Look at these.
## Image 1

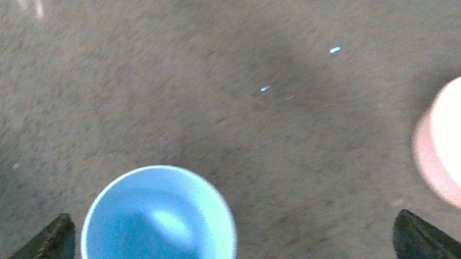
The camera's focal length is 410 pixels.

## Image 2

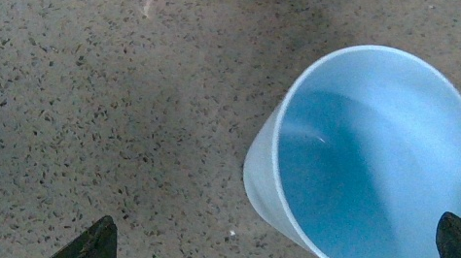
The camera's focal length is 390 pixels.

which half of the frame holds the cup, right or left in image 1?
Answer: Left
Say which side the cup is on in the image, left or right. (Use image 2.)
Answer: Right
